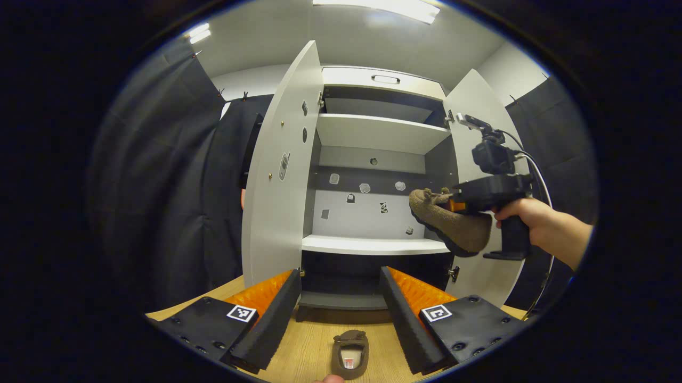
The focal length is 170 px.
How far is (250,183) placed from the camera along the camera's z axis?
0.19 metres

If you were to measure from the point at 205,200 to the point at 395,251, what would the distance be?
3.415ft

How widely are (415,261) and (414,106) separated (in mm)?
749

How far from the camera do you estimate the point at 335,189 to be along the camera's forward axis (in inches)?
28.80

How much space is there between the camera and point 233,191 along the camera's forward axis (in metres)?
0.95

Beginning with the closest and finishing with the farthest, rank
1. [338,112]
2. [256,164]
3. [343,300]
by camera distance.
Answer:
1. [256,164]
2. [343,300]
3. [338,112]

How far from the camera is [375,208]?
723mm

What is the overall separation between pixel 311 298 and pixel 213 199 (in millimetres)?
865

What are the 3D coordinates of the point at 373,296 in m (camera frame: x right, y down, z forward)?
(0.120, 0.407, 0.492)

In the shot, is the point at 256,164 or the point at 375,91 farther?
the point at 375,91

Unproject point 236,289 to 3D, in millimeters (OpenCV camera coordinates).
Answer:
(-410, 435, 492)

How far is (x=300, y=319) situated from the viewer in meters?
0.41

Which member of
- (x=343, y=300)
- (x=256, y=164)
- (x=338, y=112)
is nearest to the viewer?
(x=256, y=164)

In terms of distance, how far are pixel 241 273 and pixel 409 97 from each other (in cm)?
149.9

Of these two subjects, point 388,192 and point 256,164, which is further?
point 388,192

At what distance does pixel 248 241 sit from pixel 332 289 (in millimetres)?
500

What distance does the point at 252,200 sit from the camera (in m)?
0.19

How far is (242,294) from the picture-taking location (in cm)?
8.5

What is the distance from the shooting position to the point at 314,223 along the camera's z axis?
0.72 m

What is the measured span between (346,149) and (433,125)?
0.41 meters

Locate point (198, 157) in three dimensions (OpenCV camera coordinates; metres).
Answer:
(-0.852, -0.257, 0.752)

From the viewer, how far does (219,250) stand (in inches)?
33.26
